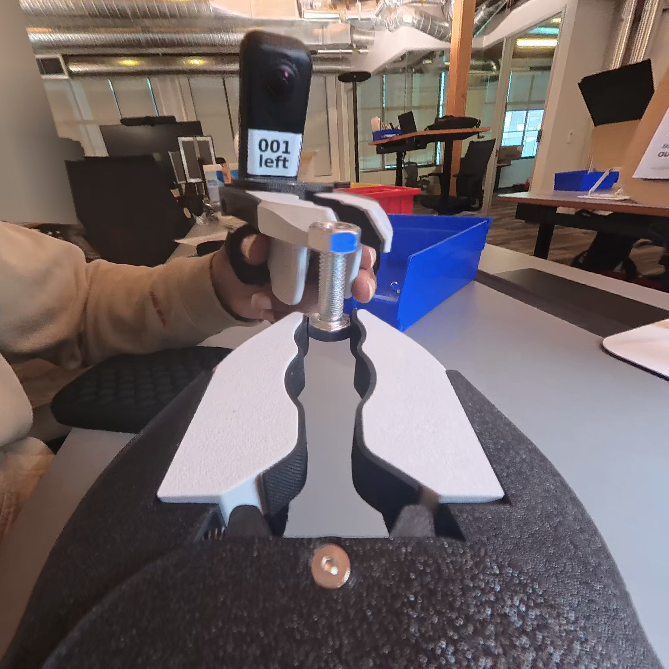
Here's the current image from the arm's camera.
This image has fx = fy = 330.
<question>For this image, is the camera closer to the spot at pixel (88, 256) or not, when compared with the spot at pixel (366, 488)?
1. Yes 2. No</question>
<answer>2</answer>
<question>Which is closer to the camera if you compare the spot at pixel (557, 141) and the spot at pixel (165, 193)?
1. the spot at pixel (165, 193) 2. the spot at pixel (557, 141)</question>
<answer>1</answer>
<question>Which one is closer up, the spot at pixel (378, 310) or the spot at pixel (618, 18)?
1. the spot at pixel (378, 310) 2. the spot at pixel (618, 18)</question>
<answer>1</answer>
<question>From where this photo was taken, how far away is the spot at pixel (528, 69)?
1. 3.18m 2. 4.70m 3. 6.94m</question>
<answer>2</answer>
